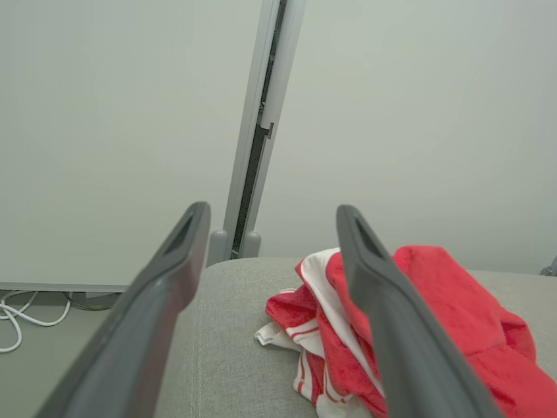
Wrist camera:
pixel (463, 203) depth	0.88 meters
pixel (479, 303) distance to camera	0.22 meters
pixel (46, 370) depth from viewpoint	0.61 meters
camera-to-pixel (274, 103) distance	0.65 meters
